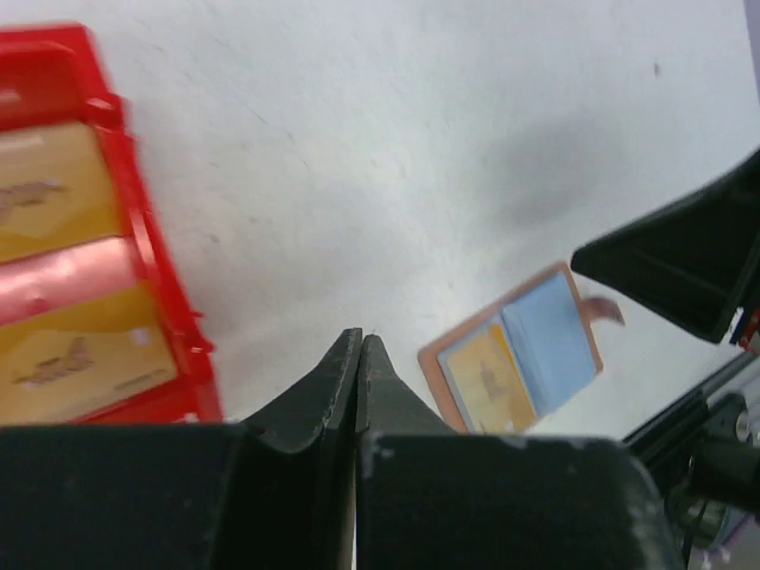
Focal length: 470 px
does the gripper need to shift right to line up with the gold credit card @ 75,359
True or false?
False

If the hand keeps moving straight where it points, how far until the fingertips are level with the gold credit card @ 75,359 in millimetres?
35

